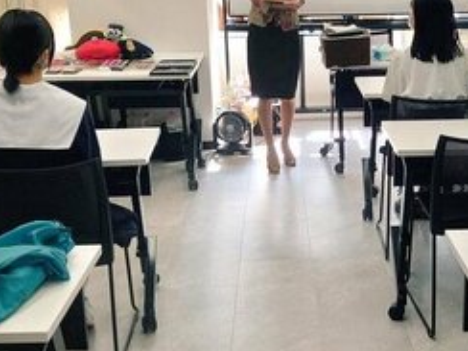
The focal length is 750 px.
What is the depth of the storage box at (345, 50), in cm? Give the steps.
Edges: (320, 50), (371, 50)
Actual span ~ 32.4 cm
Span in pixels = 371 - 320 = 51 px
Depth = focal length * actual span / span in pixels = 750 * 32.4 / 51 = 476.5 cm
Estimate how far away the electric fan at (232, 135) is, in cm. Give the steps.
Edges: (231, 110), (231, 155)
Actual span ~ 32.8 cm
Span in pixels = 155 - 110 = 45 px
Depth = focal length * actual span / span in pixels = 750 * 32.8 / 45 = 546.7 cm
